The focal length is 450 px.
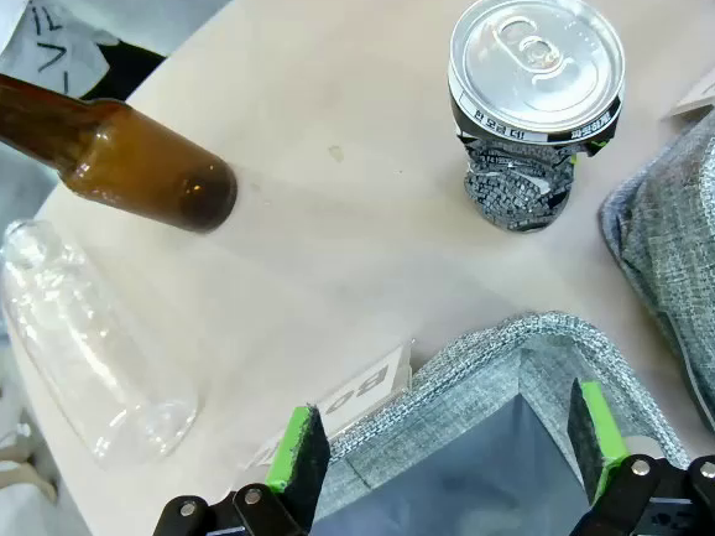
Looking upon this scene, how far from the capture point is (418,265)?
0.250m

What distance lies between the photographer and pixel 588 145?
0.124 meters

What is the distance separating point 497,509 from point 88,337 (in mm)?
271

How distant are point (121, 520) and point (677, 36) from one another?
1.806 ft

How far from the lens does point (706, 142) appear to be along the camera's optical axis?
0.119 metres

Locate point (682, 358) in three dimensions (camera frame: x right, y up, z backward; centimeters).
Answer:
(15.3, -4.1, -17.0)

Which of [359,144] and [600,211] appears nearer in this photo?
[600,211]

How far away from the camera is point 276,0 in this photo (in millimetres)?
311

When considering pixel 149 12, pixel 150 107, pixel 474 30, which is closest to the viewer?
pixel 474 30

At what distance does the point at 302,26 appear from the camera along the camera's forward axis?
11.75 inches

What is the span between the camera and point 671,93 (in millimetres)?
216

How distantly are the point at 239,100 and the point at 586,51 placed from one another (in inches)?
9.93

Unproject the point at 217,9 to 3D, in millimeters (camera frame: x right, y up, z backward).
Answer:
(-560, 1034, -1526)

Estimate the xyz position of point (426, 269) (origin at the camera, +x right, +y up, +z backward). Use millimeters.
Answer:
(38, -1, -248)

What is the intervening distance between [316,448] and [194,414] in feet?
0.621

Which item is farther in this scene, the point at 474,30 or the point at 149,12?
the point at 149,12

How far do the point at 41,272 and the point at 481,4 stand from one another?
0.324m

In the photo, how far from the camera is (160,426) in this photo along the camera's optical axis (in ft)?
0.858

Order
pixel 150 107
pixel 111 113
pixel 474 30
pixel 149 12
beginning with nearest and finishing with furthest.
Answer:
pixel 474 30 → pixel 111 113 → pixel 150 107 → pixel 149 12

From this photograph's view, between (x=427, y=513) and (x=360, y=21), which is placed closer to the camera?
(x=427, y=513)

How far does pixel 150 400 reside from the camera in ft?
0.816

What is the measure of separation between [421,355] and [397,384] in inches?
2.36

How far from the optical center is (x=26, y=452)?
1389 millimetres
